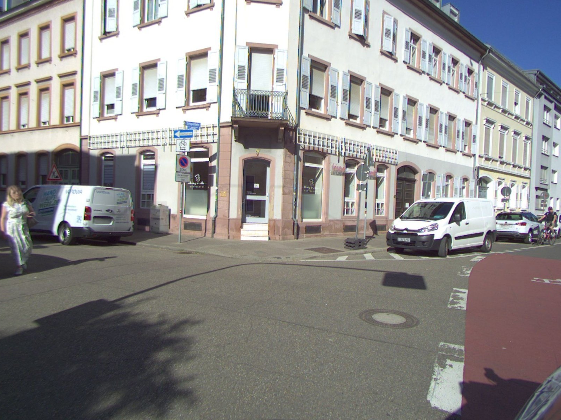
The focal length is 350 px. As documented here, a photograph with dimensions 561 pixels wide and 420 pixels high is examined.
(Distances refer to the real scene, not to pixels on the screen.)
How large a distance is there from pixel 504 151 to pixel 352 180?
17.6m

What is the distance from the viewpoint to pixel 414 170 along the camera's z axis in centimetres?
1979

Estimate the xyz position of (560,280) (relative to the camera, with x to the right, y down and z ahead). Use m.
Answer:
(5.82, 1.41, 7.30)

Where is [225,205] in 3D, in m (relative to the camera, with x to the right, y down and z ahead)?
(-2.07, -0.17, 13.18)

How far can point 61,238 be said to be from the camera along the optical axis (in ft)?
36.0

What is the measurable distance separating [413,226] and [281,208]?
479 centimetres

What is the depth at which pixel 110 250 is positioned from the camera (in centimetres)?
1011

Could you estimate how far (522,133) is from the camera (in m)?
29.3

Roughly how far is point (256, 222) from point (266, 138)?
3.14 meters

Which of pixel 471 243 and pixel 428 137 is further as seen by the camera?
pixel 428 137

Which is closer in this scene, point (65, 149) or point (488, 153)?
point (65, 149)

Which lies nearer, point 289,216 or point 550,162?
point 289,216

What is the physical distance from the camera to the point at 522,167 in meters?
29.7

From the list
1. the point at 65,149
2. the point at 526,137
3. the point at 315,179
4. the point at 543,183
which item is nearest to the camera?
the point at 315,179

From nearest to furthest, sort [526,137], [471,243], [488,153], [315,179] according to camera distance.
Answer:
[471,243] → [315,179] → [488,153] → [526,137]

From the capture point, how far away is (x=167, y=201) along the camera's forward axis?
1474 centimetres

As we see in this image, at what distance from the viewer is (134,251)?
10110mm

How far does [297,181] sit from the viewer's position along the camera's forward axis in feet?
45.4

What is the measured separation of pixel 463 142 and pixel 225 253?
1899 centimetres

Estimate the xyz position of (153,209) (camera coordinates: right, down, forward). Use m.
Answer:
(-5.29, -0.04, 14.46)

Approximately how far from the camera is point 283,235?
13.3 meters

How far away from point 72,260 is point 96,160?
10590mm

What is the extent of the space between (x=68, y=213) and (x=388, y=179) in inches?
556
